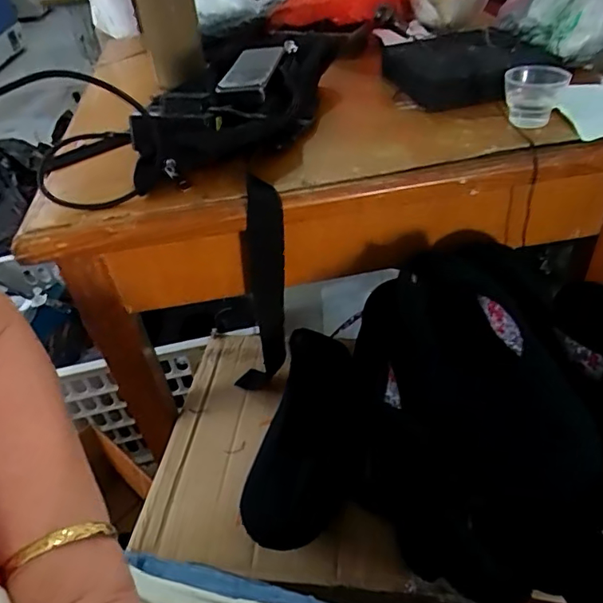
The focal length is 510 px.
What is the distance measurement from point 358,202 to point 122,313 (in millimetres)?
257

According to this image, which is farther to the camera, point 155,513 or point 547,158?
point 155,513

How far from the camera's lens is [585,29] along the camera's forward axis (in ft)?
1.815

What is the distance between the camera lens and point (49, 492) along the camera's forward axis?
0.295 m

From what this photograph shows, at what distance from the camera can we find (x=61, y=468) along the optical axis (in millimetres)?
307

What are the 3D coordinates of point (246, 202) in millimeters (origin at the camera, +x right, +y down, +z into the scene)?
(-48, -84, 439)

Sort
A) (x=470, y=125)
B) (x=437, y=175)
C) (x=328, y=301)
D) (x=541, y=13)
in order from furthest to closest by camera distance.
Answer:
(x=328, y=301)
(x=541, y=13)
(x=470, y=125)
(x=437, y=175)

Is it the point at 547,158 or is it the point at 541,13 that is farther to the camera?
the point at 541,13

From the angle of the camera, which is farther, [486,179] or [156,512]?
[156,512]

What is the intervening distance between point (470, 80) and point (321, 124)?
15.5 cm

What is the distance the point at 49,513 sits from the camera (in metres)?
0.291

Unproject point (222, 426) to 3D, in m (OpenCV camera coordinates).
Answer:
(-0.093, 0.147, 0.605)

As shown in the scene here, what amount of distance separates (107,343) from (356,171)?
1.006ft

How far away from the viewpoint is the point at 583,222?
53.4cm

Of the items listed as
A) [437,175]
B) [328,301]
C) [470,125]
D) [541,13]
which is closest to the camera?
[437,175]

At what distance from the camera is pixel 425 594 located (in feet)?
1.566

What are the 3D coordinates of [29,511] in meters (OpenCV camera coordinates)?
(-0.152, 0.117, 0.285)

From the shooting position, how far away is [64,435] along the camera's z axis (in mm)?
319

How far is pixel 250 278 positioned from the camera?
1.666 ft

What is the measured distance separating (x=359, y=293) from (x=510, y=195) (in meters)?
0.599

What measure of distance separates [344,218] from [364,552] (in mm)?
322

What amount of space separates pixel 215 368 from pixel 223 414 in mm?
84

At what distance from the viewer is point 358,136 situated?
0.522m
